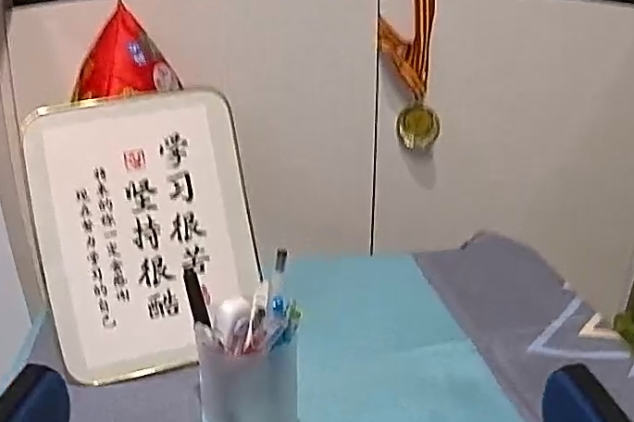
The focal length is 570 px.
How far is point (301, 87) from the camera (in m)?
0.772
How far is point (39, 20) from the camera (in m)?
0.687
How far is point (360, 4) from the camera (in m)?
0.736
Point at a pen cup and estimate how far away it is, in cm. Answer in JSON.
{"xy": [251, 394], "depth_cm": 37.7}
